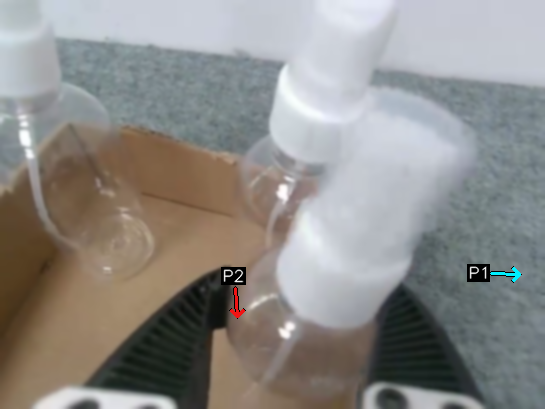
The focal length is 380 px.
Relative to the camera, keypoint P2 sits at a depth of twelve centimetres.
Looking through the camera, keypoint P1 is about twenty-eight centimetres away.
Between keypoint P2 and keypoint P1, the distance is twenty-five centimetres.
